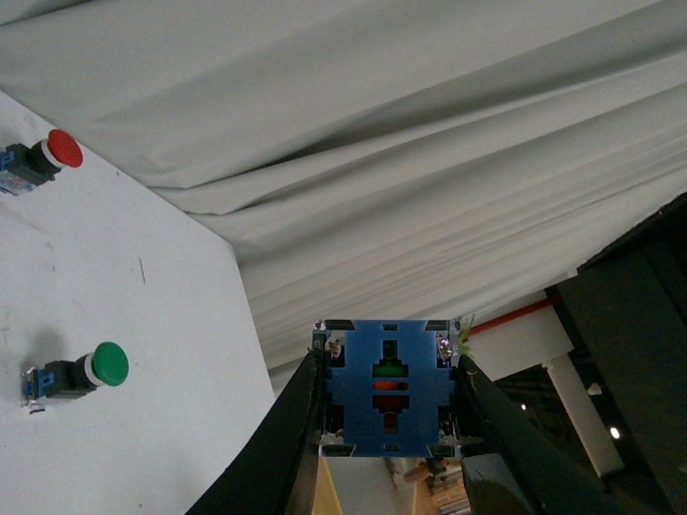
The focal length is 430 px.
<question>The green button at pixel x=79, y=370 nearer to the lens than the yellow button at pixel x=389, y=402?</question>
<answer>nope</answer>
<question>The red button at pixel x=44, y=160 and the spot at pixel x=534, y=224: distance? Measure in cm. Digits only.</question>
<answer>111.1</answer>
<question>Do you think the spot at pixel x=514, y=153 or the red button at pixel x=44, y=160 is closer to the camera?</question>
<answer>red button at pixel x=44, y=160</answer>
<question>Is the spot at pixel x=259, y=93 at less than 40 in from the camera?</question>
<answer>yep</answer>
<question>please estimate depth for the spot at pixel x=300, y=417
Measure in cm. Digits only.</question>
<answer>7.5</answer>
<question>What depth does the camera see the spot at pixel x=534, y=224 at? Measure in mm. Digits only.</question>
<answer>1168</answer>
